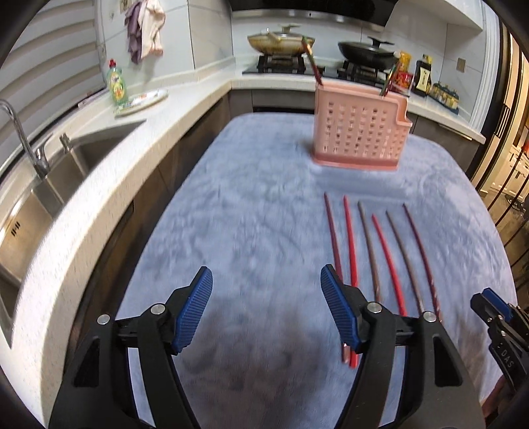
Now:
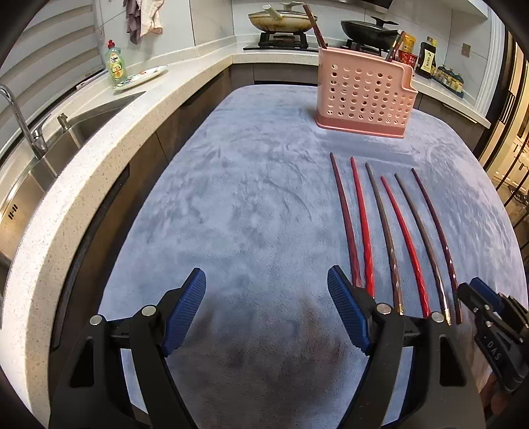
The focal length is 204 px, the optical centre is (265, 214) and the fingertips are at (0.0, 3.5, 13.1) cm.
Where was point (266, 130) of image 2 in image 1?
[263, 168]
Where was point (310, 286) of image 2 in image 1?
[302, 322]
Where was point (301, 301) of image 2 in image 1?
[293, 336]
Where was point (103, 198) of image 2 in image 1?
[110, 234]
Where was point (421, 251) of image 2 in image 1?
[406, 287]
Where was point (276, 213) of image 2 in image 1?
[272, 256]
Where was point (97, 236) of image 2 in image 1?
[105, 272]
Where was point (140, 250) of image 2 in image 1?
[148, 287]
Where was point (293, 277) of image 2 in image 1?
[287, 315]
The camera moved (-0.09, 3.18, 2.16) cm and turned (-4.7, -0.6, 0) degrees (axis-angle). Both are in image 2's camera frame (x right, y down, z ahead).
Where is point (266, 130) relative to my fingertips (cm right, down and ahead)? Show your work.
In image 1: (263, 168)
Lens distortion: too large to triangulate
Depth ≈ 32.5 cm
Right of the camera ≈ 0.2 cm
Down from the camera ≈ -14.2 cm
Offset = (right, down, depth) - fingertips = (0.2, -14.2, 32.5) - (0.0, 3.5, 13.1) = (0.2, -17.7, 19.4) cm
If I closed now, would that point be between the fingertips? no
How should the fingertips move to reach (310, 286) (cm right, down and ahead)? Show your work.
In image 1: (302, 322)
Lens distortion: too large to triangulate
Depth ≈ 17.2 cm
Right of the camera ≈ 4.1 cm
Down from the camera ≈ 6.5 cm
Offset = (right, down, depth) - fingertips = (4.1, 6.5, 17.2) - (0.0, 3.5, 13.1) = (4.1, 3.0, 4.1) cm
If I closed now, would that point be between the fingertips? no
